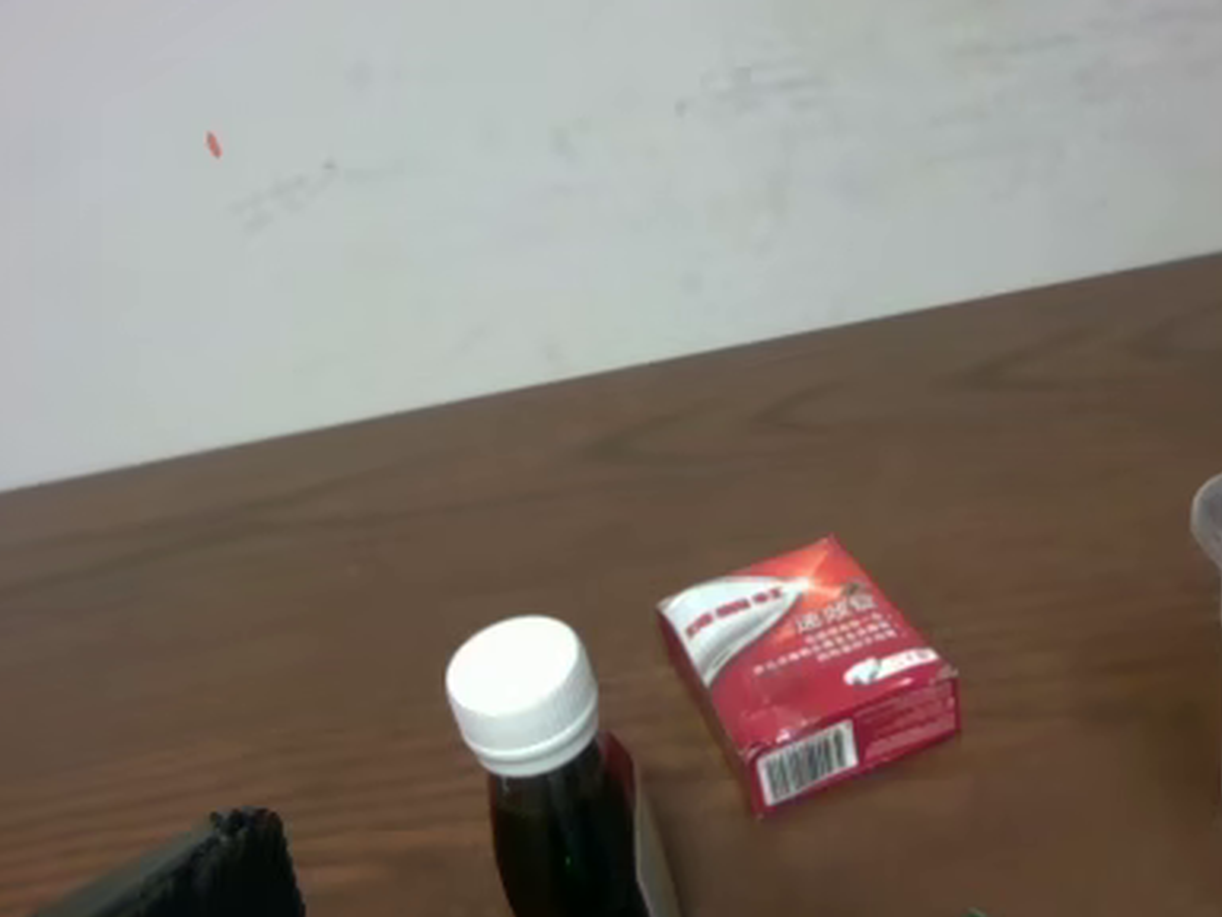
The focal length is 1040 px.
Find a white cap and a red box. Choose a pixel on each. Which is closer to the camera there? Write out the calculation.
White cap: pixel (520, 679), depth ≈ 22.0 cm
Red box: pixel (819, 676), depth ≈ 31.7 cm
Compare the depths: 22.0 < 31.7
Answer: white cap
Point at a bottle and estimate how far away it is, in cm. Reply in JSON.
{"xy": [583, 874], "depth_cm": 23.1}
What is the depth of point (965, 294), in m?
0.620
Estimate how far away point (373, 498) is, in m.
0.528
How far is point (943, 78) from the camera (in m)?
0.555
